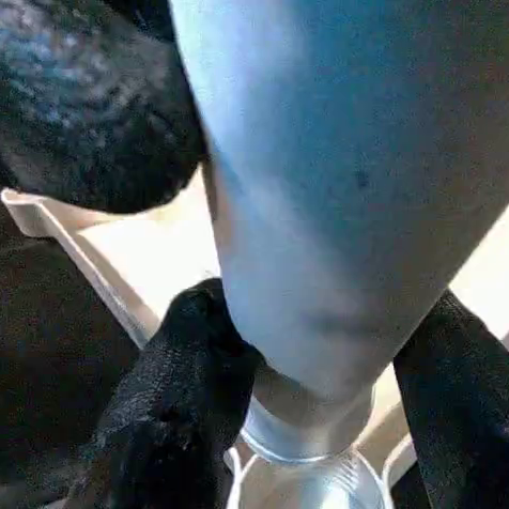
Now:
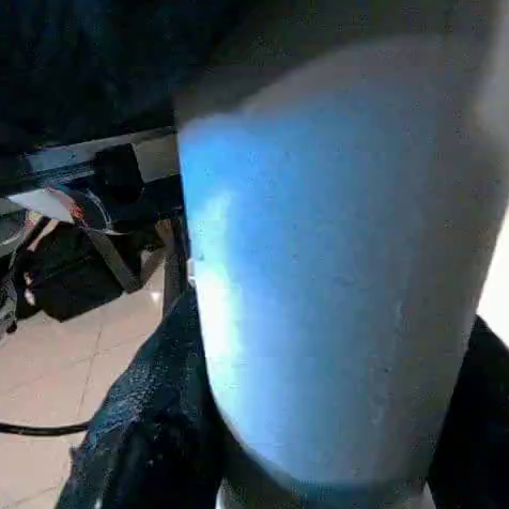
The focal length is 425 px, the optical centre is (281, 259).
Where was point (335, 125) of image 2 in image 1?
out of view
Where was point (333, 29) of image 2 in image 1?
out of view
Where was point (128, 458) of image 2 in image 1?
on the gripper
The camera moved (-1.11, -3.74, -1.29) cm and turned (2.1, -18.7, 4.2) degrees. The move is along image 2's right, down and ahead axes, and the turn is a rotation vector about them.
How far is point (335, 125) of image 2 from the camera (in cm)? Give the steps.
Match in image 1: out of view, so can't triangulate
Estimated depth ≈ 4.4 cm
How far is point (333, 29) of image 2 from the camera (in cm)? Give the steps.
Match in image 1: out of view, so can't triangulate
Estimated depth ≈ 3.9 cm
